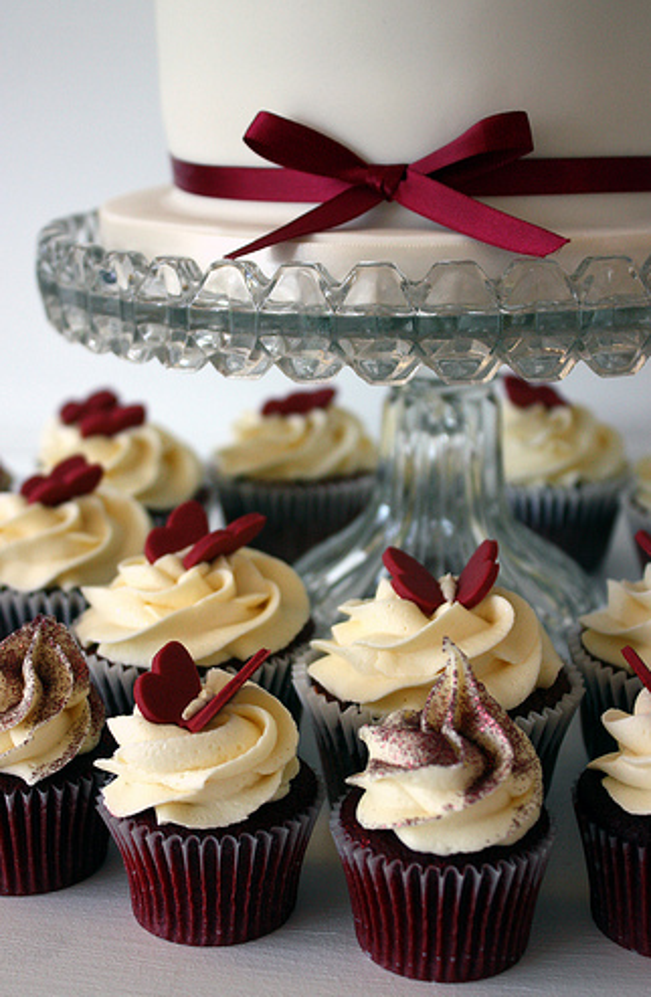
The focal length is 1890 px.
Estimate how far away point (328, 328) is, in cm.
51.5
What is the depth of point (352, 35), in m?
0.530
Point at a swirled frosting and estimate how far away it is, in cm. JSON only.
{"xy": [417, 656], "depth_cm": 53.9}
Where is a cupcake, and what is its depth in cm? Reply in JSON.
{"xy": [445, 836], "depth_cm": 48.6}
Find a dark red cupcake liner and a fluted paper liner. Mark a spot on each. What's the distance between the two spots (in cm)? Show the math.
Dark red cupcake liner: pixel (213, 878), depth ~ 50.9 cm
Fluted paper liner: pixel (354, 716), depth ~ 54.5 cm
Difference across the image ~ 5.5 cm
Depth difference = 54.5 - 50.9 = 3.6 cm
Straight-line distance = sqrt(difference across the image**2 + depth difference**2) = sqrt(5.5**2 + 3.6**2) = 6.6 cm
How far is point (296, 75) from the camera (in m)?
0.540
